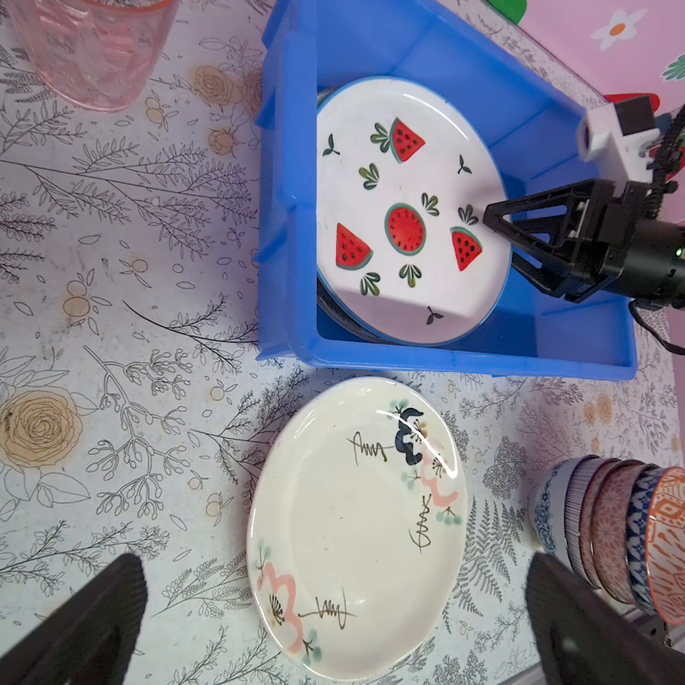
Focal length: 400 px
So how far away from us is the cream floral plate at [357, 524] in this picture? Answer: 30.8 cm
How far left or right of the fingertips is the cream floral plate at [357, 524]? Answer: Right: 1.7 cm
